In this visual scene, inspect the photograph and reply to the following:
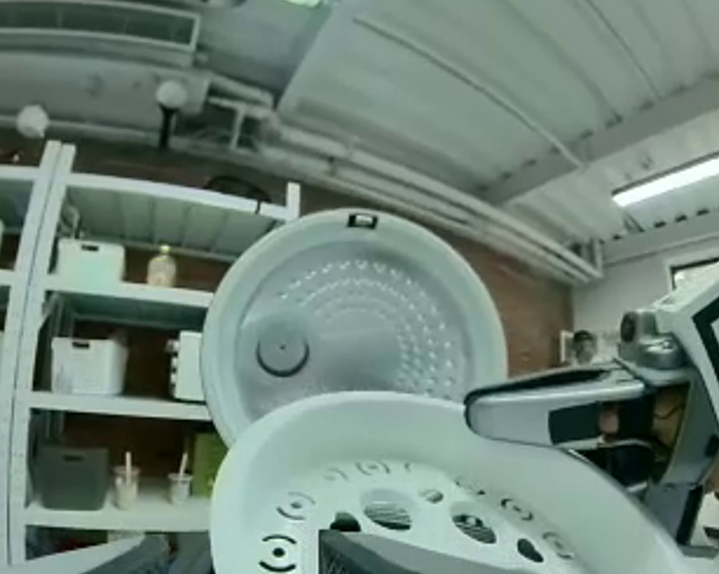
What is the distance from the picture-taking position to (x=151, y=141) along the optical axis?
1.739 metres

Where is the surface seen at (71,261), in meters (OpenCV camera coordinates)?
(-0.974, -0.136, 0.974)

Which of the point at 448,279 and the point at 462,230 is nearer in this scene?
the point at 448,279

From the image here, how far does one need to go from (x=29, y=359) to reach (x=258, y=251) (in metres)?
1.113

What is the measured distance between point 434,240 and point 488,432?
0.590 feet

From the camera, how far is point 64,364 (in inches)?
37.65

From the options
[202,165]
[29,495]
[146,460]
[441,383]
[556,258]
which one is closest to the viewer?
[441,383]

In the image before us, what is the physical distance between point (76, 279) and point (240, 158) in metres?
1.339

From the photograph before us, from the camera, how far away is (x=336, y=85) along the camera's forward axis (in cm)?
208.1

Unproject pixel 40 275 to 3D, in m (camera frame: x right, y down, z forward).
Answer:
(-1.042, -0.092, 0.885)

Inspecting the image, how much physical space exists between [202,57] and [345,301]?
6.615ft

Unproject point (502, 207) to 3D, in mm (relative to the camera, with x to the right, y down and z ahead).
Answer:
(1224, -688, 3167)

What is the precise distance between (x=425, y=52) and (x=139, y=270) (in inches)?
75.60

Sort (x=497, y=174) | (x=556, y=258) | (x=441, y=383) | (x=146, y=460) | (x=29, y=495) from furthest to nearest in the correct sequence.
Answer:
(x=556, y=258) > (x=497, y=174) > (x=146, y=460) > (x=29, y=495) > (x=441, y=383)

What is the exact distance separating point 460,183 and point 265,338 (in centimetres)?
314.5

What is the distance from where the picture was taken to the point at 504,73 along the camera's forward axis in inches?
79.08

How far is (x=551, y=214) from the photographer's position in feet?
11.559

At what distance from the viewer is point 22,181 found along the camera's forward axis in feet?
3.039

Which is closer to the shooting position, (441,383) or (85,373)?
(441,383)

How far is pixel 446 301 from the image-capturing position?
0.340 m

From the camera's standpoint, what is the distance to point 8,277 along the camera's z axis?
0.809 meters

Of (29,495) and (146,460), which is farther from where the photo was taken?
(146,460)

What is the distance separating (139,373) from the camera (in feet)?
4.789
